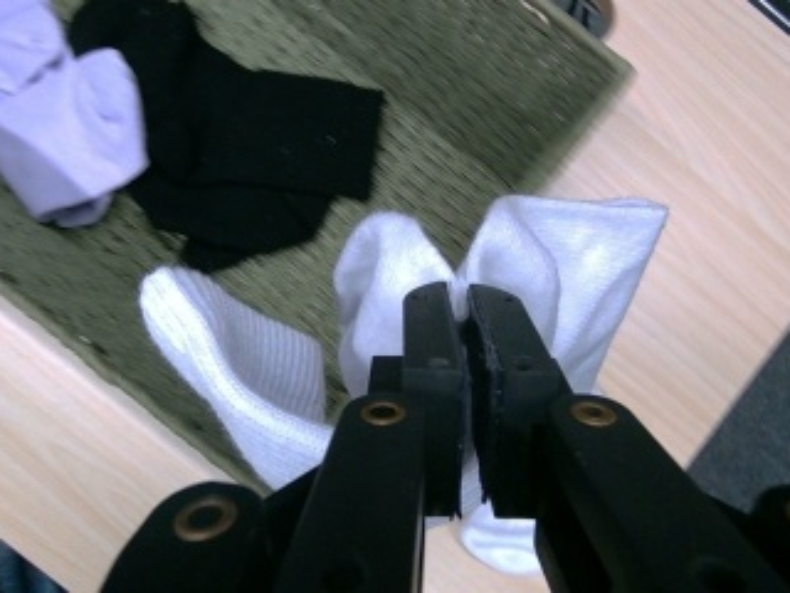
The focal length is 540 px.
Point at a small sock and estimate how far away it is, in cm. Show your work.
Position in the image: (60, 132)
Opposite edges: (9, 184), (139, 102)
Size in the image = √((139 - 9)² + (184 - 102)²) = 154 px
Real size ≈ 9.3 cm
Depth = focal length × real size / size in the image = 540 × 9.3 / 154 = 32.6 cm
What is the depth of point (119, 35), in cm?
33.5
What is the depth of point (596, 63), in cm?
25.7
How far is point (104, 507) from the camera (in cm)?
34.4
